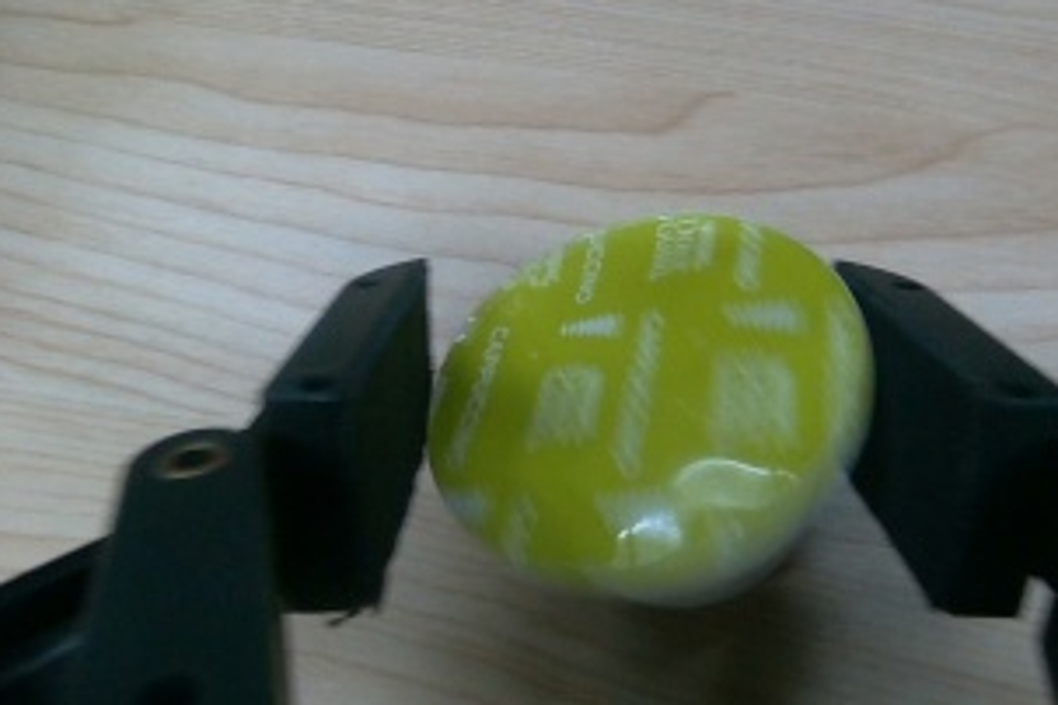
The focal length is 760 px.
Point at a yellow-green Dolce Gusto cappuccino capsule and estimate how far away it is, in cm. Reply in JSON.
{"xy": [651, 399], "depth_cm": 7.7}
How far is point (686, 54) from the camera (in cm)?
16.3
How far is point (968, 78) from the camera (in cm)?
15.6
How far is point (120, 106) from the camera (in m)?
0.162
